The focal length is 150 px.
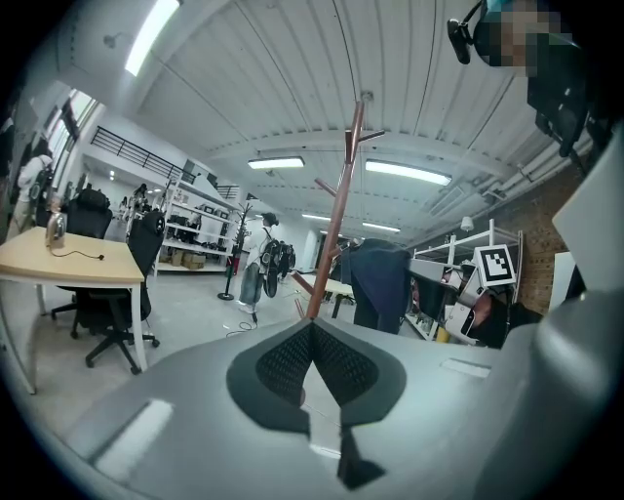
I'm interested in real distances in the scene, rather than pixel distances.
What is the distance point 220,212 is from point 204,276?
1600 mm

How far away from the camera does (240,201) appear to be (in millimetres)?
4107

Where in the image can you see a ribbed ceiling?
[292,88]

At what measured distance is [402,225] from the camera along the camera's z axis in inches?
183.37

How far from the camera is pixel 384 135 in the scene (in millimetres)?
1522

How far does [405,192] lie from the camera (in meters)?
2.772

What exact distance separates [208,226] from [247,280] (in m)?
4.432

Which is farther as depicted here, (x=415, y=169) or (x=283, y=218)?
(x=283, y=218)

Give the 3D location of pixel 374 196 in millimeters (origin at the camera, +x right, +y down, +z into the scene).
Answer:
(1587, -1281, 3364)

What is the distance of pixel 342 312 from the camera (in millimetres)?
3184

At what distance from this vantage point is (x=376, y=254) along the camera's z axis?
0.257 meters

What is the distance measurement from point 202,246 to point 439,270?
14.419 feet

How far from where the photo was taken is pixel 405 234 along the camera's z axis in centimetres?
486.5

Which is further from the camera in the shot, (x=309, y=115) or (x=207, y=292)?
(x=207, y=292)

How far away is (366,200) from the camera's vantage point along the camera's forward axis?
3702 millimetres

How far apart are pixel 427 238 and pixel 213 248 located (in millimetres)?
6551

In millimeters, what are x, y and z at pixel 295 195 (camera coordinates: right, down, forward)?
(-467, -1689, 4546)

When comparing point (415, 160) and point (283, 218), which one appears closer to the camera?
point (415, 160)
